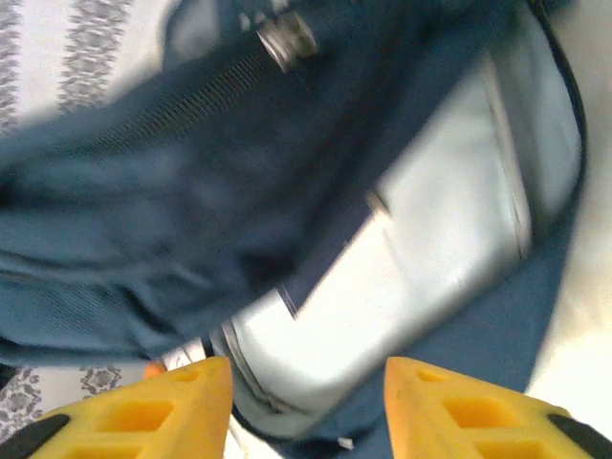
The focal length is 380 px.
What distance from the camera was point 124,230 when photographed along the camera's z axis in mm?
129

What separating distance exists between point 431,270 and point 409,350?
5.4 cm

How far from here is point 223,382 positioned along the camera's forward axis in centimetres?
8.3

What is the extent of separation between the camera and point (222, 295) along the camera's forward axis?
14.9 centimetres

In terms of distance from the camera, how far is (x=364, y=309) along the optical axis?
292mm

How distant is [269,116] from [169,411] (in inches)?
3.94

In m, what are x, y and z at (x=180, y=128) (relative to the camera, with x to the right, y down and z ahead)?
(-0.041, -0.034, 0.122)

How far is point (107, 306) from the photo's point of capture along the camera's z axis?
0.449 ft

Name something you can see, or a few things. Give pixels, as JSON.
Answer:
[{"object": "student bag", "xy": [191, 191]}]

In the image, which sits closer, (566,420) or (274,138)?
(566,420)

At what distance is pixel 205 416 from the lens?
0.227 ft

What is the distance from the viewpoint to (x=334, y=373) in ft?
1.061

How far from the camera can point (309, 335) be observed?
1.134 feet

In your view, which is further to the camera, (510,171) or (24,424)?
(24,424)

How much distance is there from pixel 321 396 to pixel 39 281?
0.854ft

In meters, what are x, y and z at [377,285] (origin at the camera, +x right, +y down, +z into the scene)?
(0.053, 0.039, 0.282)

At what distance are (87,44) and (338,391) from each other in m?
0.652

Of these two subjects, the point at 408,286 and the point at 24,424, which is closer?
the point at 408,286
